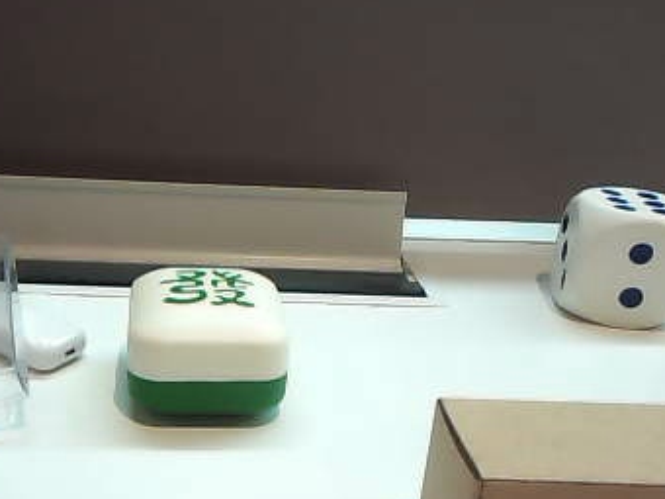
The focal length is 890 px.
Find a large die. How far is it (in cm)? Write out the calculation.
Pixel: (628, 243)
Edge pixels: (616, 325), (639, 190)
Size in pixels = √((639 - 616)² + (325 - 190)²) = 137 px
Real size ≈ 10.0 cm
Depth = focal length · real size / size in pixels = 890 · 10.0 / 137 = 65.0 cm
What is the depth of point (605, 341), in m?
0.60
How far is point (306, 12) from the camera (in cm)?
68.0
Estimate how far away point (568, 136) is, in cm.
73.7
